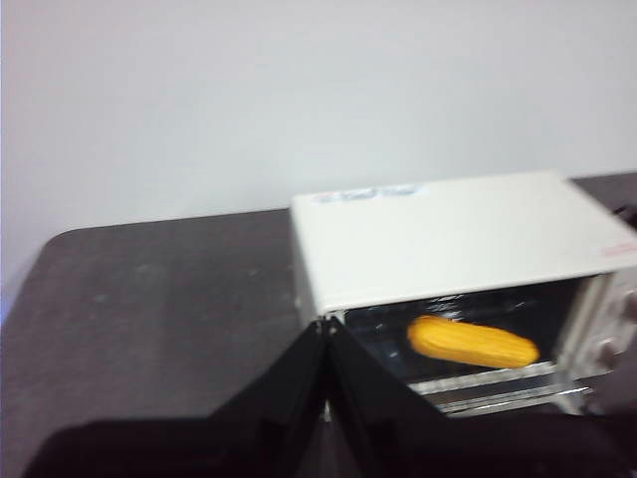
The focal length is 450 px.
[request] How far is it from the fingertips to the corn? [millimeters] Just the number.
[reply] 393
